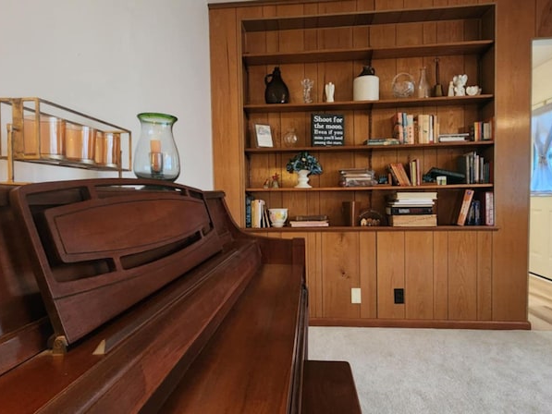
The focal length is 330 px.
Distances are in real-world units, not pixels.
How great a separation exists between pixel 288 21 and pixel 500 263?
2.44m

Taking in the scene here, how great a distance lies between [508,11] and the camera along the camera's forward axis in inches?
91.8

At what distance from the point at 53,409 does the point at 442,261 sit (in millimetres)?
2577

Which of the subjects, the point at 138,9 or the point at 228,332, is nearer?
the point at 228,332

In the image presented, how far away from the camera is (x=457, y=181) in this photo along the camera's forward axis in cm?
252

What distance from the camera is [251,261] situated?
1261 mm

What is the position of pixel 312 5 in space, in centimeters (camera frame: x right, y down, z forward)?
(27, -153, 249)

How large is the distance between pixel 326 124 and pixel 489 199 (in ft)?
4.36

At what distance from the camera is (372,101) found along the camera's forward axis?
2466 millimetres

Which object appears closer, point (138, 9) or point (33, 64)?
point (33, 64)

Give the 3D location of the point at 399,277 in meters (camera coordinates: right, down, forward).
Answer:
(0.93, 0.53, 2.46)

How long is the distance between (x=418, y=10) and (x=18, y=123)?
104 inches

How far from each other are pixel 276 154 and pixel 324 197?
21.4 inches

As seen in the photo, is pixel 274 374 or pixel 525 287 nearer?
pixel 274 374

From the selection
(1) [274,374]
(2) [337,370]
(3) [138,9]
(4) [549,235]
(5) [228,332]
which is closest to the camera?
(1) [274,374]

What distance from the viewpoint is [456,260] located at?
2425mm

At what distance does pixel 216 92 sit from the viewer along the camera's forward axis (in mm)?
2566

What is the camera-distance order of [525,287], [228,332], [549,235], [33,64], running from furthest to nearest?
[549,235]
[525,287]
[33,64]
[228,332]

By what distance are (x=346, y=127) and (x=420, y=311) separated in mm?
1561

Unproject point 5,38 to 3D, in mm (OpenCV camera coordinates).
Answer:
(-695, -433, 840)

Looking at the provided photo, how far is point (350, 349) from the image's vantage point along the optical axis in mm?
2145

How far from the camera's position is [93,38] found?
1.19 meters

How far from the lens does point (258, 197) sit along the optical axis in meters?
2.83
